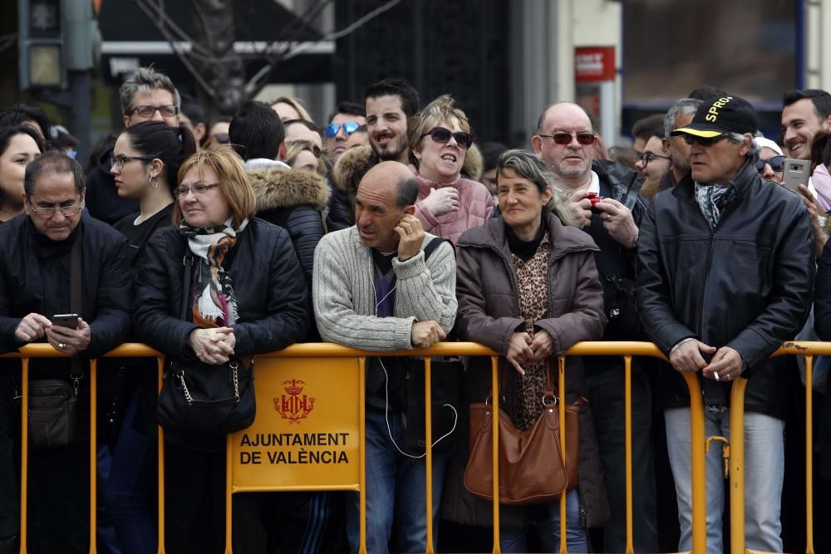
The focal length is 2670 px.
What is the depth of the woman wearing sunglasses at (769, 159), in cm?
1335.9
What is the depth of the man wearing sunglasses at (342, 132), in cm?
1677.3
